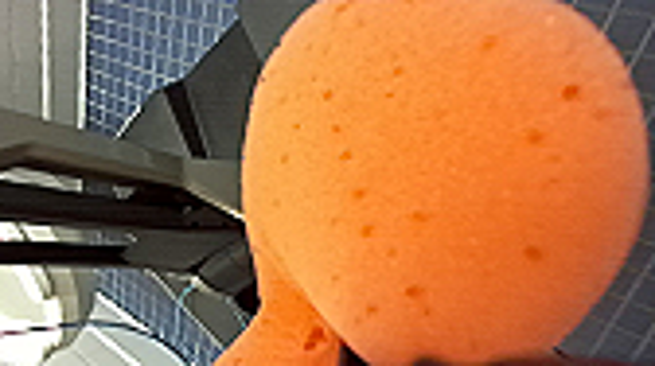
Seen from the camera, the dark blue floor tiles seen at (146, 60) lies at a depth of 37.3in.
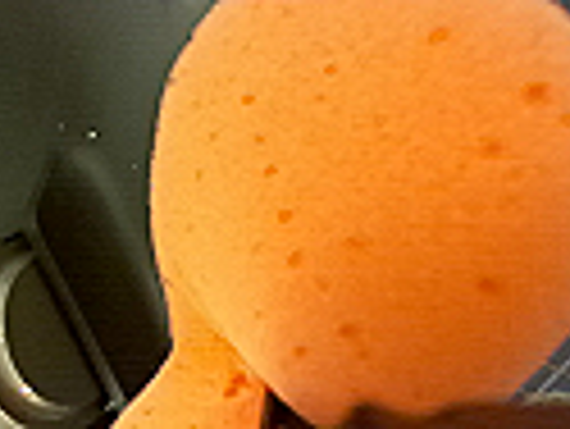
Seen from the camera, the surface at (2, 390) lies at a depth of 7.7in.
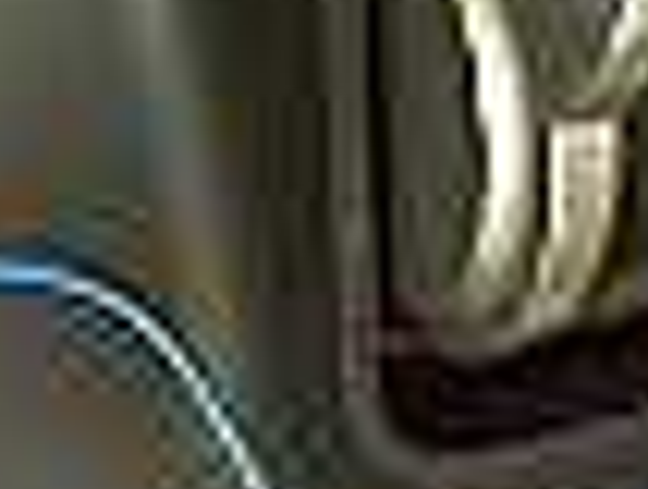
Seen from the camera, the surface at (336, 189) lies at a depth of 10.7in.
